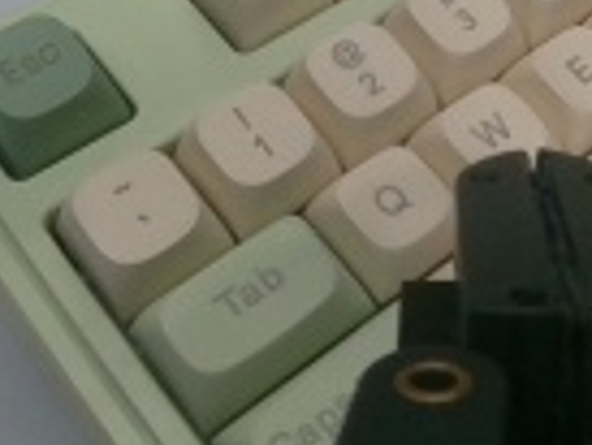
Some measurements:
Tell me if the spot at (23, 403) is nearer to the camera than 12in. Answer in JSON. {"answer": true}
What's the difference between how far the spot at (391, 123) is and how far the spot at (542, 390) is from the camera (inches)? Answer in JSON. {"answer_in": 2.5}
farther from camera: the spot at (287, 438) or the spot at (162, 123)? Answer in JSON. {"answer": "spot at (162, 123)"}
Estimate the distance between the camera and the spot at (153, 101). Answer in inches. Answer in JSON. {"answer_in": 5.7}
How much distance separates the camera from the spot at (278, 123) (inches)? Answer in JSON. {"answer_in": 5.3}
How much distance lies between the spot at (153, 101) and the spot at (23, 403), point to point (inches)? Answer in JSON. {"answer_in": 2.0}
